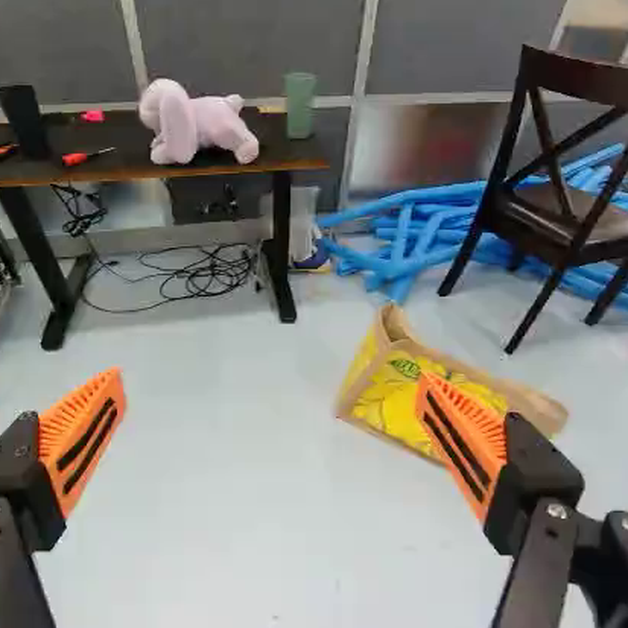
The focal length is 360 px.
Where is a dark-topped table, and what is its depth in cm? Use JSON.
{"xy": [288, 157], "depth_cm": 103.4}
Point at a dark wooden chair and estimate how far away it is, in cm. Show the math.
Pixel: (586, 219)
Edge pixels: (525, 335), (617, 66)
Apparent span = √((617 - 525)² + (335 - 66)²) = 284 px
Real span ≈ 81.2 cm
Depth = focal length × real span / apparent span = 360 × 81.2 / 284 = 102.9 cm
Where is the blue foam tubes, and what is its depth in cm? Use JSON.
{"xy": [415, 239], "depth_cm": 173.8}
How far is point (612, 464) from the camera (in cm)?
102.4
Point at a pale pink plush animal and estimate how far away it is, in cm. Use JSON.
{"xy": [202, 125], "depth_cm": 93.3}
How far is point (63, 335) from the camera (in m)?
1.35
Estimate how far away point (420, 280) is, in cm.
165.9
